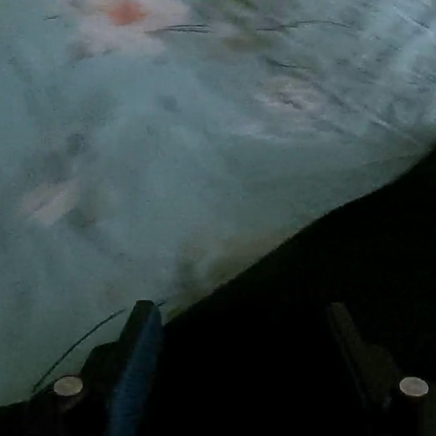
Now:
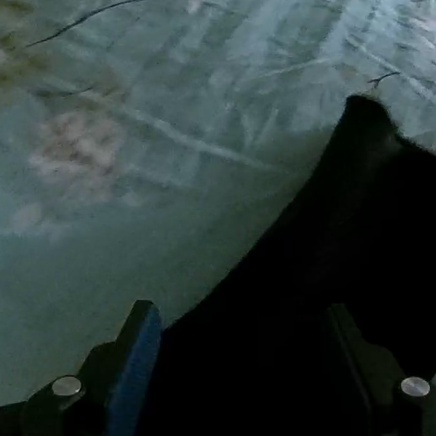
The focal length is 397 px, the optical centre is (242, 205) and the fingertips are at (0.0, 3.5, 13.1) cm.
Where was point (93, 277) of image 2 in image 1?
[297, 172]
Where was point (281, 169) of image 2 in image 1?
[416, 142]
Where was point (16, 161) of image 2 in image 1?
[246, 95]
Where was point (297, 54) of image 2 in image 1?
[428, 79]
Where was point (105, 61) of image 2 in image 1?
[309, 54]
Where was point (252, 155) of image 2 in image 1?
[401, 129]
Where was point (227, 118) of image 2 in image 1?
[386, 105]
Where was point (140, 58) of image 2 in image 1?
[332, 58]
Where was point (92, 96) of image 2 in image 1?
[300, 71]
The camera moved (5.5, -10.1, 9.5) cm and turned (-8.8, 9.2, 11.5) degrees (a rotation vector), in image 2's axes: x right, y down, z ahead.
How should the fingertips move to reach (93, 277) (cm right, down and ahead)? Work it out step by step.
In image 1: (297, 172)
Lens distortion: large, but it has little effect on this depth
Corrected for the turn = (297, 172) rotated by (8.8, -9.2, -11.5) degrees = (220, 106)
Shift in y = 106 - 277 = -171 px
Pixels from centre = 106 - 205 = -99 px
Depth = (focal length * move down - pixels from centre * move ahead) / shift = (397 * (-10.1) - (-99) * 9.5) / (-171) = (-4009.7 - (-940.5)) / (-171) = -3069.2 / (-171) = 17.9 cm
Right of the camera ≈ -7.2 cm
Down from the camera ≈ 3.5 cm
Offset = (right, down, depth) - fingertips = (-7.2, 3.5, 17.9) - (0.0, 3.5, 13.1) = (-7.2, 0.0, 4.8) cm
Would the fingertips close on that exact spot? no
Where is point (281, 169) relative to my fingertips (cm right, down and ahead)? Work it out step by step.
In image 1: (416, 142)
Lens distortion: too large to triangulate
Estimated depth ≈ 20.6 cm
Right of the camera = (x - centre x) * depth / focal length = (281 - 242) * 20.6 / 397 = 2.0 cm
Down from the camera = (y - centre y) * depth / focal length = (169 - 205) * 20.6 / 397 = -1.9 cm
Offset = (right, down, depth) - fingertips = (2.0, -1.9, 20.6) - (0.0, 3.5, 13.1) = (2.0, -5.4, 7.5) cm
Would the fingertips close on that exact spot? no
